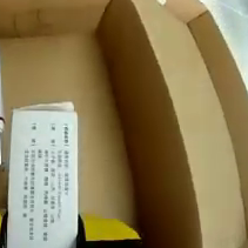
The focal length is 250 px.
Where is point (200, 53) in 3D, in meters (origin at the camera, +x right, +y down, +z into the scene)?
(0.107, -0.088, 0.313)

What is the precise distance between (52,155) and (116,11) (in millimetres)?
182

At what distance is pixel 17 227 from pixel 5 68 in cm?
19.5

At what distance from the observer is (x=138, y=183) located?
0.772 feet

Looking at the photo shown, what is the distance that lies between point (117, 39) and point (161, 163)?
0.125 meters

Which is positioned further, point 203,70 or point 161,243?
point 203,70

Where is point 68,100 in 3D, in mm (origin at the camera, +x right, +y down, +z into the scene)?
(-55, -23, 244)

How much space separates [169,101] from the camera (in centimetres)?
18.6

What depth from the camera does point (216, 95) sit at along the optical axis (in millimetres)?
300

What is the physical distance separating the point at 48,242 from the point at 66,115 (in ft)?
0.169

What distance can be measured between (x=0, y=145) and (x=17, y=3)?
135mm

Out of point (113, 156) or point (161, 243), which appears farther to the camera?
point (113, 156)

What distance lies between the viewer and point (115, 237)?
88 millimetres

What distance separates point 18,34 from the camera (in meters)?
0.238

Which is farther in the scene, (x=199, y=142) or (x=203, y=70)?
(x=203, y=70)

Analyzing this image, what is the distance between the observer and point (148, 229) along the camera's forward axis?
0.713 ft

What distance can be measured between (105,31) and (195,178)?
0.176 meters

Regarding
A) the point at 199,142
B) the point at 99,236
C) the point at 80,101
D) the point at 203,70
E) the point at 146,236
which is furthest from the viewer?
the point at 203,70

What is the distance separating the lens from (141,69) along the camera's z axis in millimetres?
213

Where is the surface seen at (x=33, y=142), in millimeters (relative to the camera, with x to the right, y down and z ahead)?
(-35, 8, 93)

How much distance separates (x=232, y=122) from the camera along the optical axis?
287mm

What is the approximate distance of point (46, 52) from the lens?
252mm

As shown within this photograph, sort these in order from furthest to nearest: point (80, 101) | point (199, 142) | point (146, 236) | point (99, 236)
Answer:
point (80, 101)
point (146, 236)
point (199, 142)
point (99, 236)
